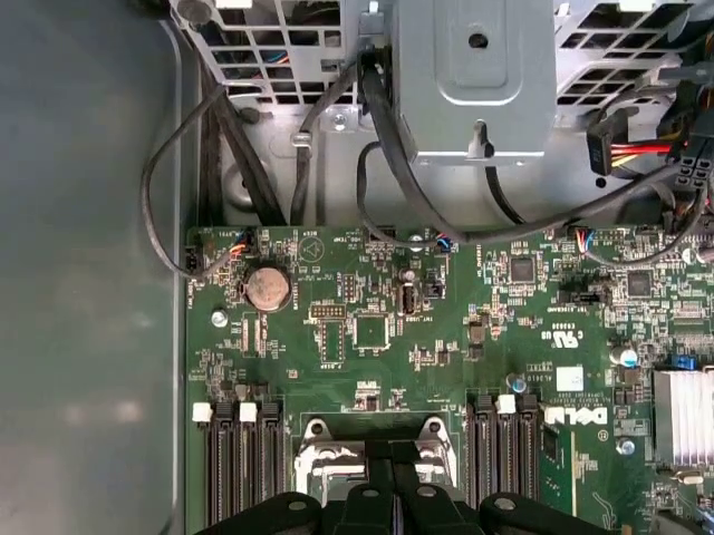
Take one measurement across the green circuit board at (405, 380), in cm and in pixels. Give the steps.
Physical size ≈ 22.4 cm
Edge pixels: (186, 380), (650, 380)
Size in the image = 650 − 186 = 464 px
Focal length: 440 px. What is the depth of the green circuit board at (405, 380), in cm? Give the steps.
Distance from the camera = focal length × physical size / size in the image = 440 × 22.4 / 464 = 21.2 cm
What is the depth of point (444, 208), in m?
0.228
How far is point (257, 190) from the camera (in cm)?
22.2
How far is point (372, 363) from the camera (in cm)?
21.1
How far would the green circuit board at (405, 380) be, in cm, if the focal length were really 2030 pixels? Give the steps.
Distance from the camera = focal length × physical size / size in the image = 2030 × 22.4 / 464 = 98.0 cm
